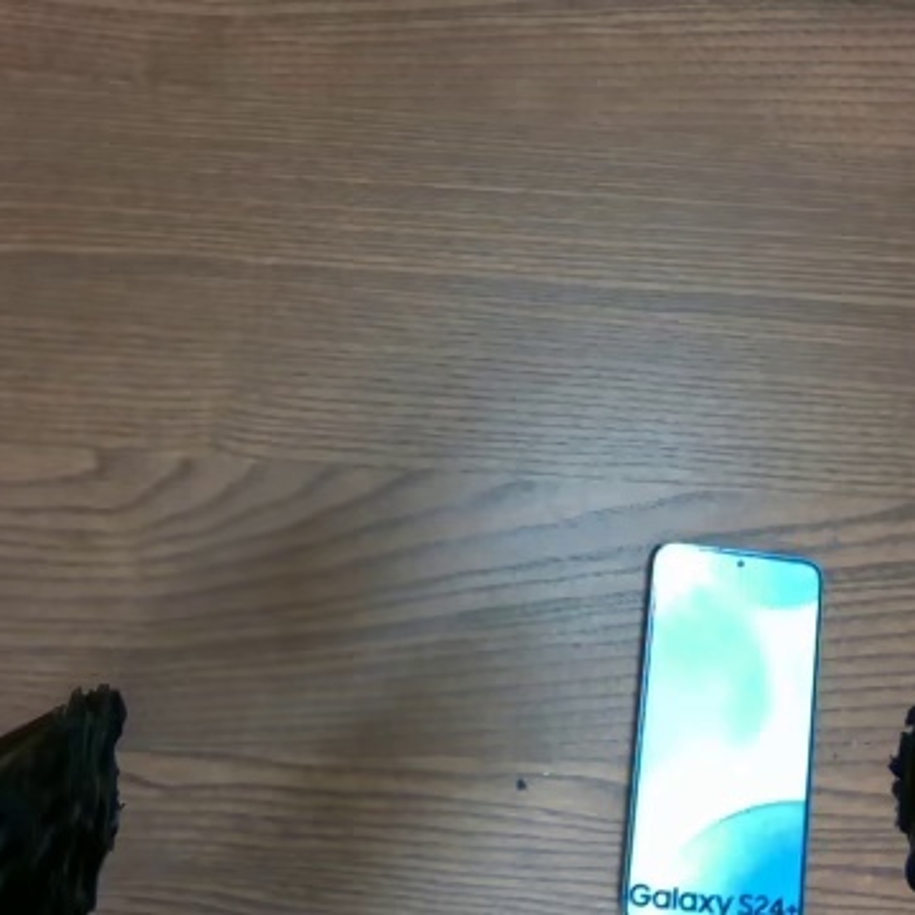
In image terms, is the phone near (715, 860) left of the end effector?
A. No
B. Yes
A
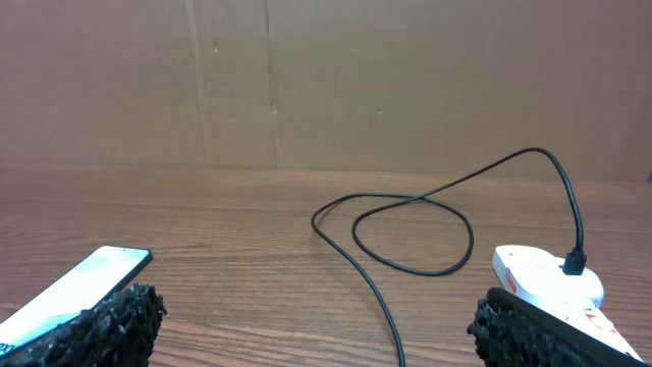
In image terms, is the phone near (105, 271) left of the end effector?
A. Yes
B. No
A
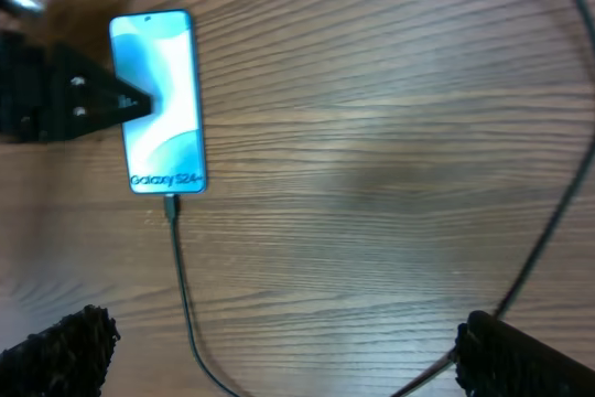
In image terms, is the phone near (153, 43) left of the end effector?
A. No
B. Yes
B
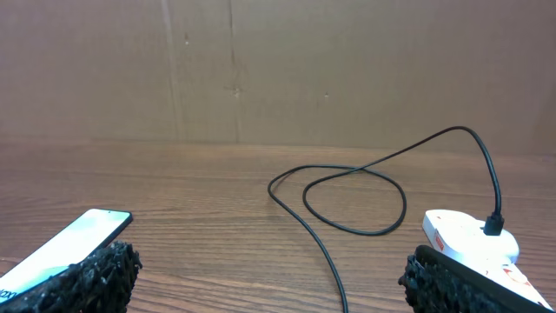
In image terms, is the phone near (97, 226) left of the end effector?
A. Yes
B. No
A
